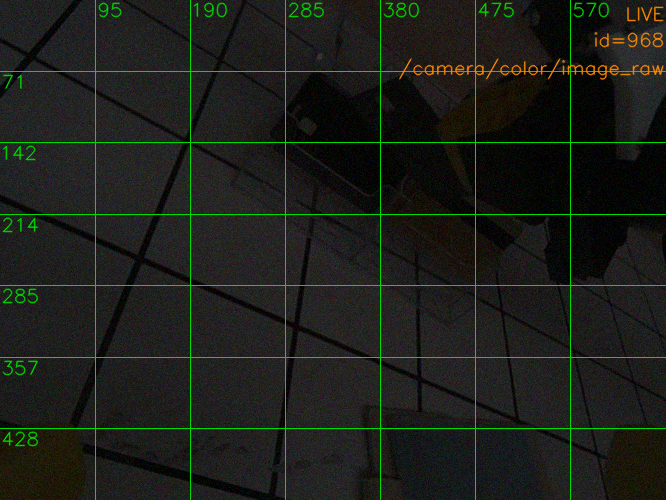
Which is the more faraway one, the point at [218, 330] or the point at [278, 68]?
point at [278, 68]
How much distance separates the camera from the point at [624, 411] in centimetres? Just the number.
50.5
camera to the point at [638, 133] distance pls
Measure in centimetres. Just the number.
19.0
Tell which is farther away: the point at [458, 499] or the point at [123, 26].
point at [123, 26]
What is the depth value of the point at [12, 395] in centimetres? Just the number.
21.9
